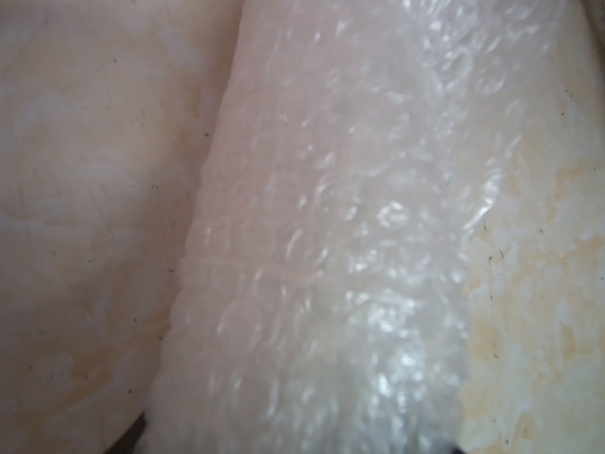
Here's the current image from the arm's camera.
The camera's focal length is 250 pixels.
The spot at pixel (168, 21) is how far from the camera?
~108 mm.
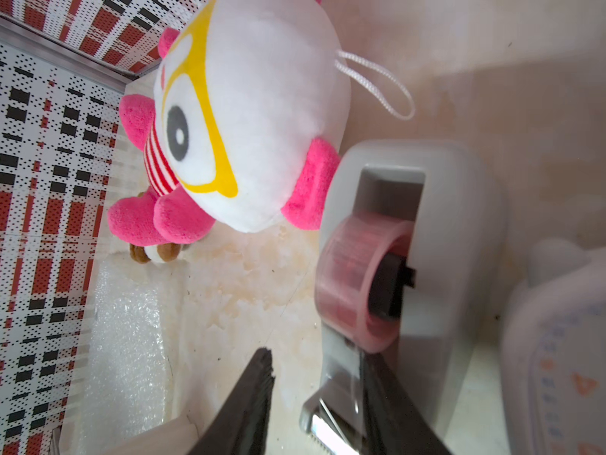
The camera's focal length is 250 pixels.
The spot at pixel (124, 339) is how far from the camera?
~362 mm.
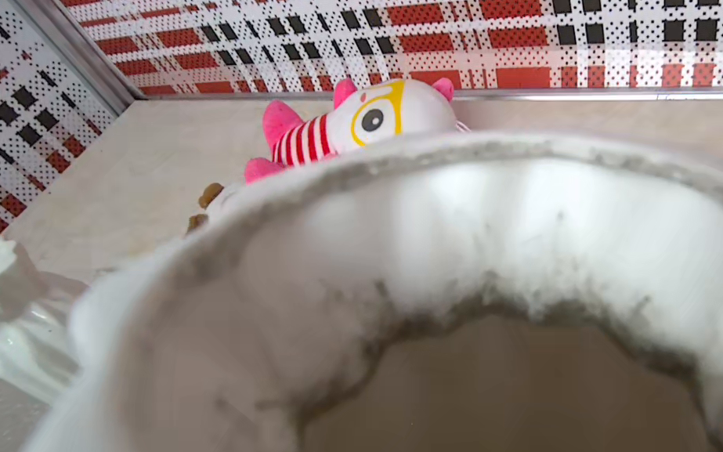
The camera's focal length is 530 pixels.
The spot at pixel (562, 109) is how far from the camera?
~518 mm.
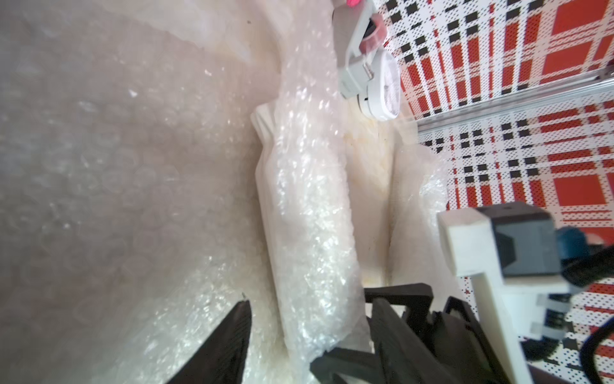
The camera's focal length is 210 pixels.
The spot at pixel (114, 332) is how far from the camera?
~97 mm.
